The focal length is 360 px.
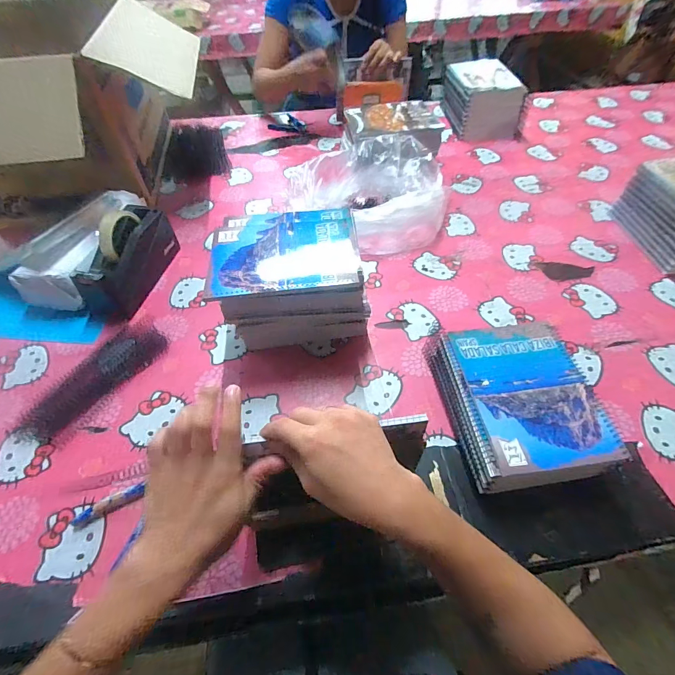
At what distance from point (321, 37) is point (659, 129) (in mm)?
973

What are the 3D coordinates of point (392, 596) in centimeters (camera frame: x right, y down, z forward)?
(7.7, 36.2, 50.7)

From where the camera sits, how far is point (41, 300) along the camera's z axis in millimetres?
630

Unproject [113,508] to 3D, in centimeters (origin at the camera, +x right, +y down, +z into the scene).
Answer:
(-27.6, 21.0, 44.7)

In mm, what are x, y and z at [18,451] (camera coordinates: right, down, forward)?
(-438, 157, 498)

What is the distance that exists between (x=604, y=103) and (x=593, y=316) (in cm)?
96.7

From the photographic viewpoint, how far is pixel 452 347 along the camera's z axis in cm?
49.6

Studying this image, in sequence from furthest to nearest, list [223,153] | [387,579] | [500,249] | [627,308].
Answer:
[223,153] > [500,249] > [627,308] > [387,579]

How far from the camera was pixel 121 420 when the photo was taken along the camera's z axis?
52.2 cm

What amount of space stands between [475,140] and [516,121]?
4.41 inches

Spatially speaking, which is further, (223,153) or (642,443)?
(223,153)

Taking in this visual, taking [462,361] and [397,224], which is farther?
[397,224]

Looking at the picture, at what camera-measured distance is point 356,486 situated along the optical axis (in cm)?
28.1

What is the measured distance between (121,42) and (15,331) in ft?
1.854

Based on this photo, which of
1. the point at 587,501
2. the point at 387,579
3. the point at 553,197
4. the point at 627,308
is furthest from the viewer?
the point at 553,197

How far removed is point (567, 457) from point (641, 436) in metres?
0.179

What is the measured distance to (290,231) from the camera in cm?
54.0

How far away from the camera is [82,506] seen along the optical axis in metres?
0.455

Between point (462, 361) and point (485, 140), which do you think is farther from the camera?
point (485, 140)

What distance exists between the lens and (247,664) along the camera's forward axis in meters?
0.477

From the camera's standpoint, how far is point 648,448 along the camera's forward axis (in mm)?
477

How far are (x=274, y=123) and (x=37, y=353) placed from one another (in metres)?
0.891

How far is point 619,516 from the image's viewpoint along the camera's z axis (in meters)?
0.440
